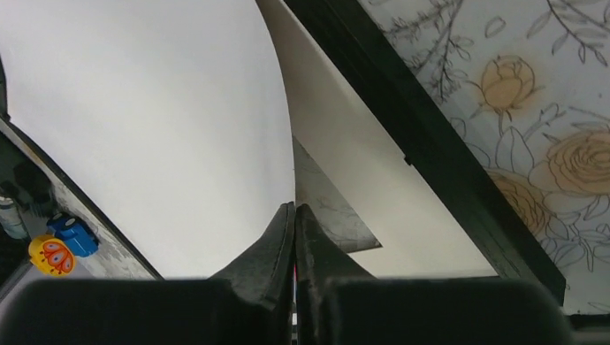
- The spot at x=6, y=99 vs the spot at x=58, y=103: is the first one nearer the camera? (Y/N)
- N
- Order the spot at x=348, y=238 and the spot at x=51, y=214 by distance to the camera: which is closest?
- the spot at x=348, y=238
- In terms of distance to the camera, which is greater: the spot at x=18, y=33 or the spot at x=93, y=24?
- The spot at x=18, y=33, I'd say.
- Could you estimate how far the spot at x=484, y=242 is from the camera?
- Its depth is about 15.9 cm.
